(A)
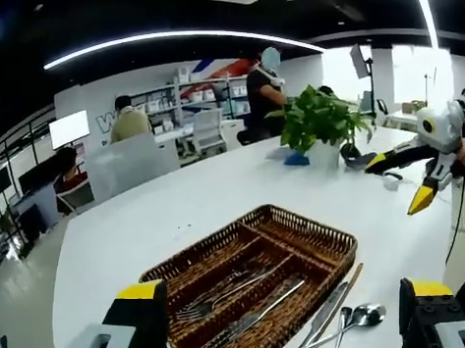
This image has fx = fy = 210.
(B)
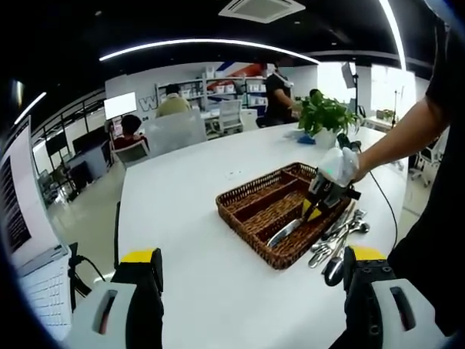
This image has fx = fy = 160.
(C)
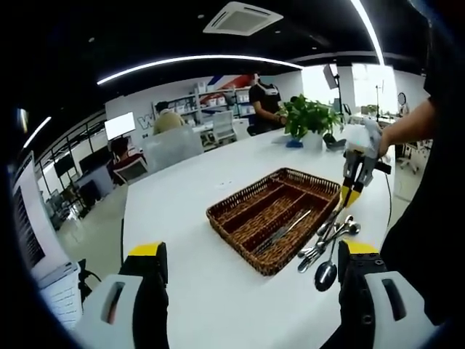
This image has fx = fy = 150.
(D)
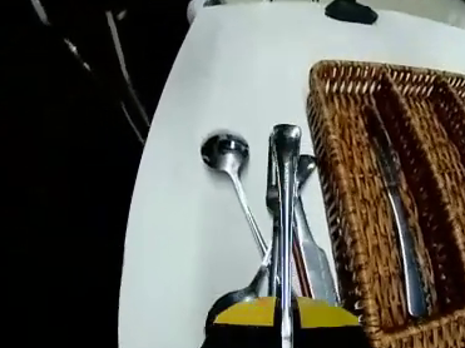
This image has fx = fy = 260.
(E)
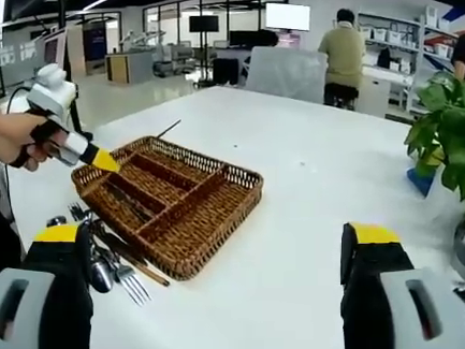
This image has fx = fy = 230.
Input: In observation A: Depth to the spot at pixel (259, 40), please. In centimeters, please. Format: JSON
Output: {"answer_cm": 460}
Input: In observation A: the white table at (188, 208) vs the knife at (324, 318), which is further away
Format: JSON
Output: {"answer": "white table"}
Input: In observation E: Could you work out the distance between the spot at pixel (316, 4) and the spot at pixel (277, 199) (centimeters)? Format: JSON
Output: {"answer_cm": 558}
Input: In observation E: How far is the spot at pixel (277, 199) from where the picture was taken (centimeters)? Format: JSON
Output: {"answer_cm": 46}
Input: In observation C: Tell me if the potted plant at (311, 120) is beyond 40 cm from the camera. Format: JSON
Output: {"answer": true}
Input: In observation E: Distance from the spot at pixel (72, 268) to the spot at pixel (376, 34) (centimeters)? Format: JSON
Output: {"answer_cm": 553}
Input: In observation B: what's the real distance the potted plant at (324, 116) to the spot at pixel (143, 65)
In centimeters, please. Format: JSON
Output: {"answer_cm": 540}
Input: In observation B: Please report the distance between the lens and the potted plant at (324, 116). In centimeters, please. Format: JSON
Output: {"answer_cm": 70}
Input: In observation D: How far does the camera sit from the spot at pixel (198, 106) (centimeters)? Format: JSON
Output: {"answer_cm": 31}
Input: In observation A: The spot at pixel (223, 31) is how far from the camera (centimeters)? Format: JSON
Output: {"answer_cm": 365}
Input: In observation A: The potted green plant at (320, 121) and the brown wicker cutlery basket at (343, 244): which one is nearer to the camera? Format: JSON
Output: {"answer": "brown wicker cutlery basket"}
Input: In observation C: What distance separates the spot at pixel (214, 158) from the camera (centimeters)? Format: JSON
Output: {"answer_cm": 100}
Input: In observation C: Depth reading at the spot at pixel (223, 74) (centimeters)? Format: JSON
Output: {"answer_cm": 477}
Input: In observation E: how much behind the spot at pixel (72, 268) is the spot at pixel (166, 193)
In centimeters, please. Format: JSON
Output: {"answer_cm": 39}
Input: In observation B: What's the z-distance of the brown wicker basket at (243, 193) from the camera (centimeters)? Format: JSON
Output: {"answer_cm": 49}
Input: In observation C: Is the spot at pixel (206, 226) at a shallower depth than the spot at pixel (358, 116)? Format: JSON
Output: {"answer": true}
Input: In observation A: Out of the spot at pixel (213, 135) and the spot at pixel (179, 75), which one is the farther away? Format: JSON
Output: {"answer": "spot at pixel (179, 75)"}
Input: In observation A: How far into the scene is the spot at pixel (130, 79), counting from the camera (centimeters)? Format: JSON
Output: {"answer_cm": 413}
